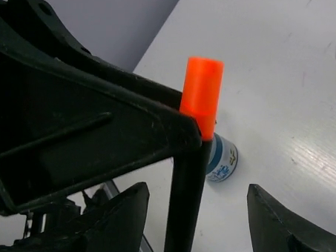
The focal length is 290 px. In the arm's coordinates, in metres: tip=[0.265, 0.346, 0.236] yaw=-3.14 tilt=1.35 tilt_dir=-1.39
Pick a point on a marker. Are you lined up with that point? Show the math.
Marker: pixel (190, 200)
Where the gripper would land if it went straight down: (195, 190)
Offset right in the picture ≈ 0.012 m
Offset up in the picture ≈ -0.011 m
Picture right, in the arm's axes = (cos(yaw), sin(yaw)) = (cos(-3.14), sin(-3.14)) = (-1.000, -0.002)
Picture up, in the arm's axes = (-sin(yaw), cos(yaw)) = (0.002, -1.000)
Move = offset right × picture right + offset up × picture up = 0.012 × (-1.000, -0.002) + (-0.011) × (0.002, -1.000) = (-0.012, 0.011) m
New position = tip + move = (0.265, 0.346) + (-0.012, 0.011) = (0.253, 0.357) m
Length of the move = √((-0.012)² + 0.011²) = 0.016 m
Lined up (within 0.02 m)? 0.016 < 0.02, so yes
